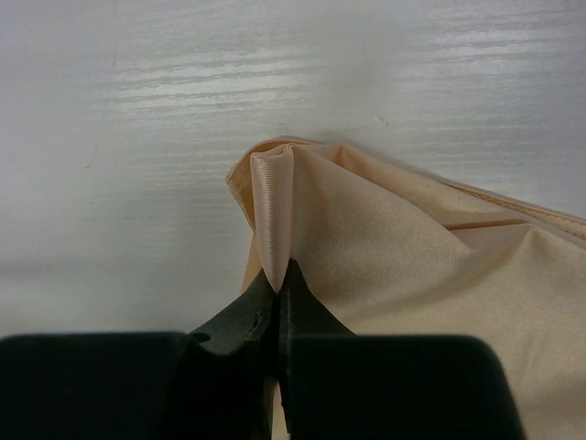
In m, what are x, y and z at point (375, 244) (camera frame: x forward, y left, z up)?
(0.148, -0.033, -0.009)

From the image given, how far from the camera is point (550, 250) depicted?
0.452 ft

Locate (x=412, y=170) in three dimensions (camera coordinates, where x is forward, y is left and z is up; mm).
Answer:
(140, -45, 20)

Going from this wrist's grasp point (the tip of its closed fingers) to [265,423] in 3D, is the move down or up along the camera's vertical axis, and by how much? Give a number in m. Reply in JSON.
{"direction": "down", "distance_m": 0.021}

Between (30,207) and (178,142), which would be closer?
(178,142)

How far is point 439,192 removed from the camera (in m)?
0.138

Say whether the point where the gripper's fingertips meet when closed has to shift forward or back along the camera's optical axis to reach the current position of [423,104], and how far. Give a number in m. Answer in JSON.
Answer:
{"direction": "back", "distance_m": 0.018}

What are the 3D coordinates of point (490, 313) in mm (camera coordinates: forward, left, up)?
(153, -84, -39)

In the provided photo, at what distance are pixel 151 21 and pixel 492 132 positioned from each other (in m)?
0.132

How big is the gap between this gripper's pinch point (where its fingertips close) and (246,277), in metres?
0.026

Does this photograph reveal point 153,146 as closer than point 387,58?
No

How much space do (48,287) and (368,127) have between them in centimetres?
17.9

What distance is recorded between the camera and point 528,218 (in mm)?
137

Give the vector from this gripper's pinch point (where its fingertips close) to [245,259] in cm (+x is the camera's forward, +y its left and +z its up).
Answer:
(1.5, 1.7, 0.2)

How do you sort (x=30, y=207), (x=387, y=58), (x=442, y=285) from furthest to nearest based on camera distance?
(x=30, y=207) → (x=442, y=285) → (x=387, y=58)

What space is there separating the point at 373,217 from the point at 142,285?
0.383 feet

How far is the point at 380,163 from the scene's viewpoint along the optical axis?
0.452ft

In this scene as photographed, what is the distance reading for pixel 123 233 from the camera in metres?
0.169

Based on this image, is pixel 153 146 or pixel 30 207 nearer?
pixel 153 146

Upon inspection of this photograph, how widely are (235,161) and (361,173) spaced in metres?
0.051

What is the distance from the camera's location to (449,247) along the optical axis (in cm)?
14.2

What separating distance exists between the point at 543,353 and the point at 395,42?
148 mm

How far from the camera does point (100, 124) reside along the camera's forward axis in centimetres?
15.1

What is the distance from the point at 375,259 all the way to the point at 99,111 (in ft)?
0.429

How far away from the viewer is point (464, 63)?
0.407 ft

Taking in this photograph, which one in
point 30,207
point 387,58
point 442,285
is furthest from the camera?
point 30,207

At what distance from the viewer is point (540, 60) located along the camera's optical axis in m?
0.120
